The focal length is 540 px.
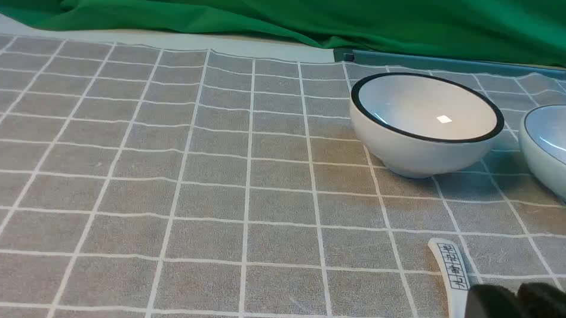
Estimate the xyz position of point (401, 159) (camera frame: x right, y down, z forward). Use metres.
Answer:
(0.083, 0.000, 0.377)

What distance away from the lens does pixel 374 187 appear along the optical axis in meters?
0.40

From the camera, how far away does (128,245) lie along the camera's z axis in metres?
0.32

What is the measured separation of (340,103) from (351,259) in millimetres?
211

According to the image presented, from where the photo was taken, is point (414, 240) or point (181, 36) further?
point (181, 36)

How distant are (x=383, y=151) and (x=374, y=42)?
0.914ft

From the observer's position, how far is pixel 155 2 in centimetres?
59.8

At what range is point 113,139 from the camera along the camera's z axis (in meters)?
0.41

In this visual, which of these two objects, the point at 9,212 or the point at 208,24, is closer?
the point at 9,212

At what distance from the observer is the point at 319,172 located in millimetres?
405

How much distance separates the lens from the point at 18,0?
0.61 meters

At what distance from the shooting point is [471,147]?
14.28 inches

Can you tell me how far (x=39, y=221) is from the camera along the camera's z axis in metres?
0.33

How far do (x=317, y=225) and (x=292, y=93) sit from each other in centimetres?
19.1

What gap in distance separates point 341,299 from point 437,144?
4.96 inches

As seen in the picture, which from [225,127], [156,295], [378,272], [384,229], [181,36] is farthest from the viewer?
[181,36]

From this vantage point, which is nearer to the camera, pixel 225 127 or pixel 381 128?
pixel 381 128

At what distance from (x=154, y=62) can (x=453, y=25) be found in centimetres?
33.9

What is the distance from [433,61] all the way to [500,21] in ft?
0.29

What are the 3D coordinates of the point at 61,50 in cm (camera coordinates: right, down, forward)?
(-21.2, -10.4, 53.5)

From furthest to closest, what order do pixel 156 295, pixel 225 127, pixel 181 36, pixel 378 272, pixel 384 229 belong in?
pixel 181 36, pixel 225 127, pixel 384 229, pixel 378 272, pixel 156 295

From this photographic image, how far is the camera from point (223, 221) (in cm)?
34.5

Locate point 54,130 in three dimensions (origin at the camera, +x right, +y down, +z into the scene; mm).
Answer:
(-171, -21, 413)
